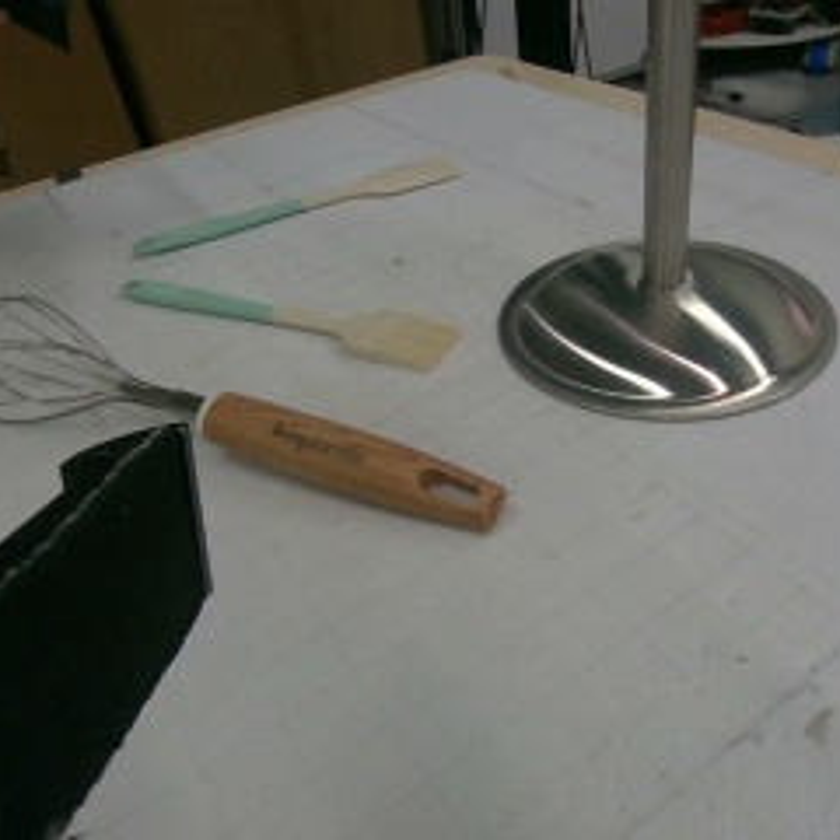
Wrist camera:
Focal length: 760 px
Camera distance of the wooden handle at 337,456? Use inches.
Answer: About 10.4 in
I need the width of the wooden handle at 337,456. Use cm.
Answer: About 2.2 cm
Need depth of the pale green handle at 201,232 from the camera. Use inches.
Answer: About 18.3 in
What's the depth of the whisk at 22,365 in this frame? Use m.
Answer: About 0.372 m
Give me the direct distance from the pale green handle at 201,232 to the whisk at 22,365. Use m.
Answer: About 0.139 m
